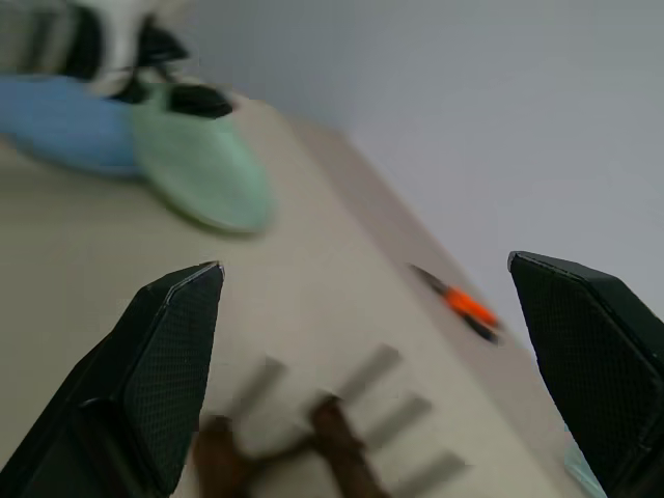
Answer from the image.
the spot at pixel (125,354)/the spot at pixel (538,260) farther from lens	the spot at pixel (538,260)
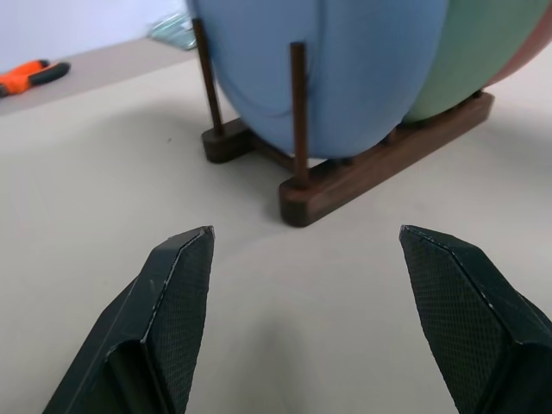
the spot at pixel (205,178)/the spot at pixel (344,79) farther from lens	the spot at pixel (205,178)
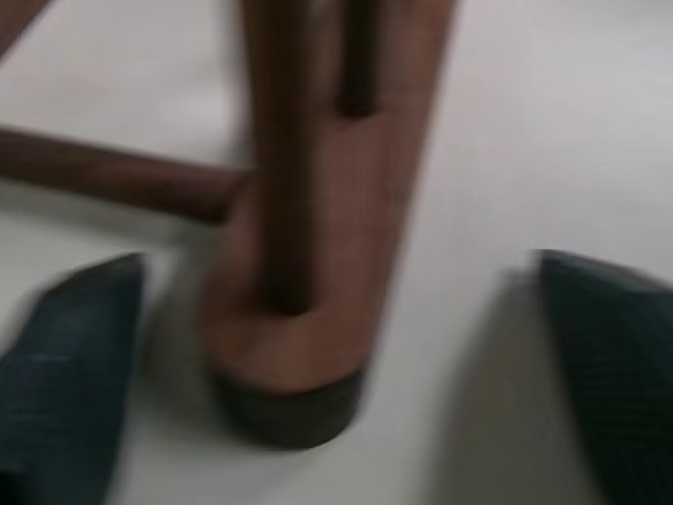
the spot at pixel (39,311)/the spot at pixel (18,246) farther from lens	the spot at pixel (18,246)
